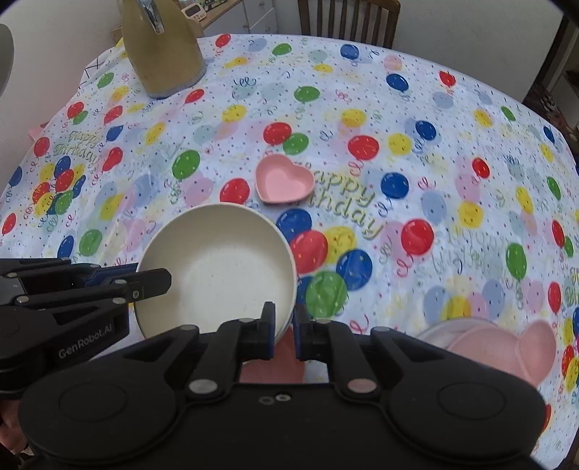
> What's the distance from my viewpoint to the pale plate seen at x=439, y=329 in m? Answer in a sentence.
The photo places the pale plate seen at x=439, y=329 at a depth of 0.229 metres.
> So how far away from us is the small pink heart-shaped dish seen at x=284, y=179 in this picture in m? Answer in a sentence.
The small pink heart-shaped dish seen at x=284, y=179 appears at a camera distance of 0.338 metres.
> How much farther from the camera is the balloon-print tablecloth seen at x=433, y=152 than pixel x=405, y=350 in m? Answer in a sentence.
The depth gap between pixel x=405, y=350 and the farther balloon-print tablecloth seen at x=433, y=152 is 0.267 metres.
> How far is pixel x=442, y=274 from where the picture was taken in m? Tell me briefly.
Pixel x=442, y=274 is at a depth of 0.280 metres.
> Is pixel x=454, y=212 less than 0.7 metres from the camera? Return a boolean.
True
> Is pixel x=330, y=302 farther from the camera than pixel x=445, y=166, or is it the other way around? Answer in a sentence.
Seen from the camera, of pixel x=330, y=302 and pixel x=445, y=166 the further one is pixel x=445, y=166.
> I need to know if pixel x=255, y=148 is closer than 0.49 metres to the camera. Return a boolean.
True
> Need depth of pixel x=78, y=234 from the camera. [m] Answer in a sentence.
From the viewpoint of this photo, pixel x=78, y=234 is 0.326 metres away.
